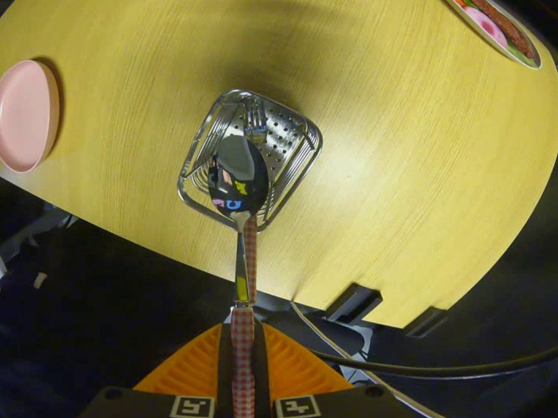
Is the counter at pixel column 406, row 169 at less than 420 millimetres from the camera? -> Yes
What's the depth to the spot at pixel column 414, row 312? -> 36.5 centimetres
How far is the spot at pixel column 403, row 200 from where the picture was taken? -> 27.0 centimetres
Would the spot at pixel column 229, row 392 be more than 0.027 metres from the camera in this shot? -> Yes
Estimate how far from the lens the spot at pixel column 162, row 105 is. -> 23.8 centimetres
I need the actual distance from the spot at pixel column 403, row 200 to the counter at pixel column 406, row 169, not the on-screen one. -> 4.1 centimetres
